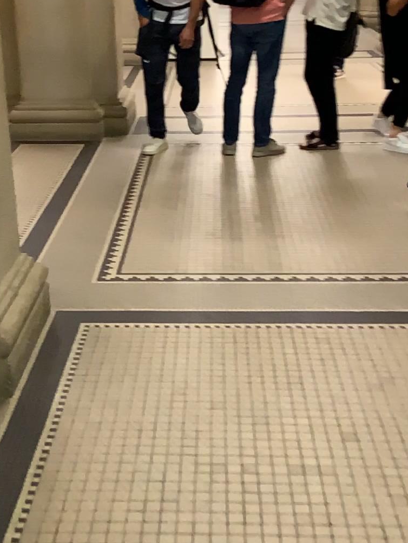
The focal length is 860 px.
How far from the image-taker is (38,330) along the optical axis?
131 inches

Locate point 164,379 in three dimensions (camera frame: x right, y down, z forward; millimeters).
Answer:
(-139, 377, 3015)

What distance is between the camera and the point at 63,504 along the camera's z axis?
235 cm

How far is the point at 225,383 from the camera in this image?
2.99m

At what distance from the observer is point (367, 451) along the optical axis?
102 inches

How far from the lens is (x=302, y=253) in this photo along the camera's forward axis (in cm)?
414

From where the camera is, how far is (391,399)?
288cm

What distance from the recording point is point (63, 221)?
4522mm

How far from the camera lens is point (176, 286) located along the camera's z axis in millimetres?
3781

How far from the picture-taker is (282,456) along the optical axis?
2.57 metres
